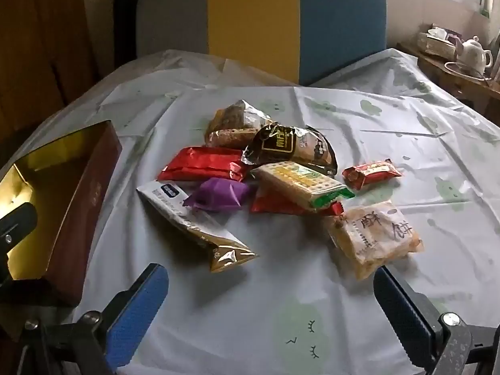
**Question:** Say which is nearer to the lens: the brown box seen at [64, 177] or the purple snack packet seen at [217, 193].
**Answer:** the purple snack packet

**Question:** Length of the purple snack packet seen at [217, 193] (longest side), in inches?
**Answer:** about 2.0 inches

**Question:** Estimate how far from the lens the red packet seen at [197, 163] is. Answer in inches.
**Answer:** about 11.4 inches

